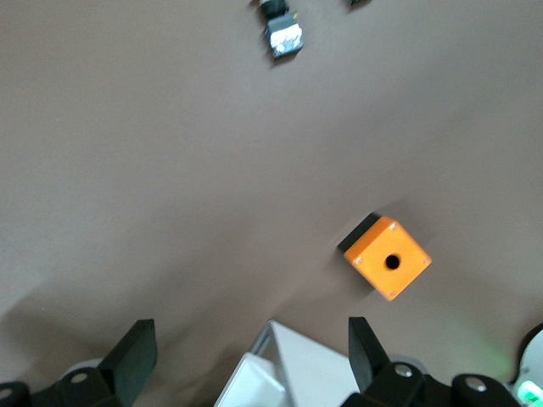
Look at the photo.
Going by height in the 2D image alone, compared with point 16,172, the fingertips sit lower.
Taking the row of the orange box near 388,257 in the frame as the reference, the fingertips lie below it.
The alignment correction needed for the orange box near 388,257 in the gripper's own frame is 158 millimetres to the right and 35 millimetres down.
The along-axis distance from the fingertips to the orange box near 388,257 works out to 245 millimetres.
